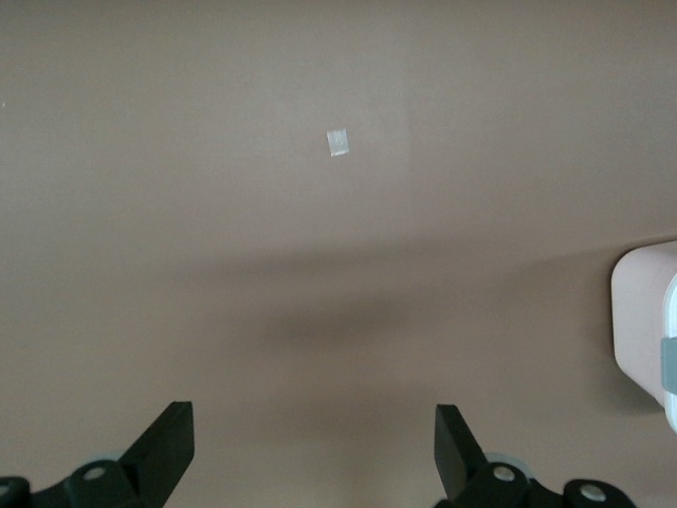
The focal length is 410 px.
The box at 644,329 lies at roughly 500 millimeters from the camera.
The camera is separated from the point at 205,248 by 551 millimeters.
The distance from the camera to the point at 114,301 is 565 millimeters.
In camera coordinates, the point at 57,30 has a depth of 494 millimeters.
